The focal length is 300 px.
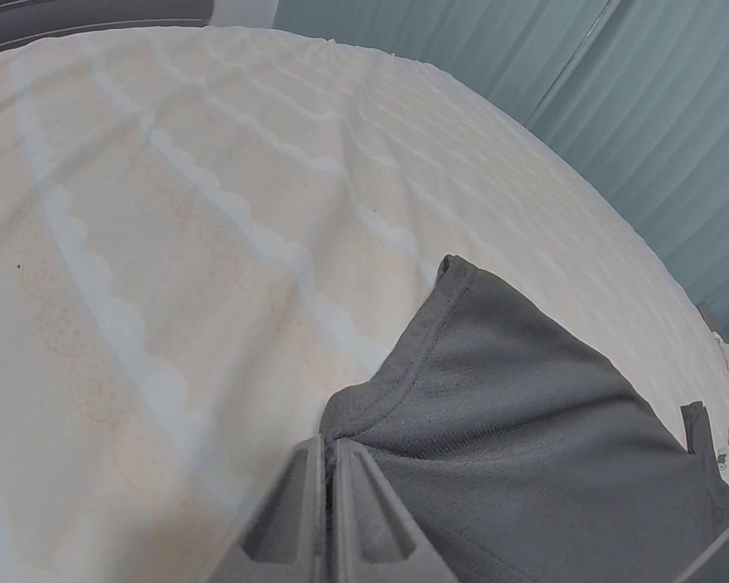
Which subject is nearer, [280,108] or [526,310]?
[526,310]

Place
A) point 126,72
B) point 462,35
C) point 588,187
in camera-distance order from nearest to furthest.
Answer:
point 126,72 < point 588,187 < point 462,35

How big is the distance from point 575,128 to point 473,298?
147.3 cm

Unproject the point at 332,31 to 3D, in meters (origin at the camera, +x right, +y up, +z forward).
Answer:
(-0.145, 1.524, 1.420)

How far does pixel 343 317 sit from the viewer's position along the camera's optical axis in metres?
0.139

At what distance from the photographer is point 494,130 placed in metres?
0.606

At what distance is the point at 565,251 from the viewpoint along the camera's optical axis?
13.01 inches

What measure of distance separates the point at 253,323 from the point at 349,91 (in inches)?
13.34

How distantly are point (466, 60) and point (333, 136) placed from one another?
4.780 feet

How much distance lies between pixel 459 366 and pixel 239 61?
0.401 metres

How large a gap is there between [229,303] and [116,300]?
4.6 cm

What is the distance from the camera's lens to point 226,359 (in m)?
0.103

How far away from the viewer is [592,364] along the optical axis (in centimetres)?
16.2

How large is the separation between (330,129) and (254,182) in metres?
0.109

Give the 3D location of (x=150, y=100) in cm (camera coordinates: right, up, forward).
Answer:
(-16.7, 15.5, 17.9)

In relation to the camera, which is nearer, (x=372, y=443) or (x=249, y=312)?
(x=372, y=443)

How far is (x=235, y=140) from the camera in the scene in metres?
0.189

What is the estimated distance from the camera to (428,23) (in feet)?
3.852

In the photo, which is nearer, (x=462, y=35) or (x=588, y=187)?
(x=588, y=187)

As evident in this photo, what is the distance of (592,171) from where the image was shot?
44.74 inches

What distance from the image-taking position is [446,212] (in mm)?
243

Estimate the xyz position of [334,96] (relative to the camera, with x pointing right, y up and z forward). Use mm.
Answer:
(-30, 226, 311)

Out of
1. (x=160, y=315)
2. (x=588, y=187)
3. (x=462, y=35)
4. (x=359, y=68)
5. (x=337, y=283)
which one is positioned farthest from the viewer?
(x=462, y=35)
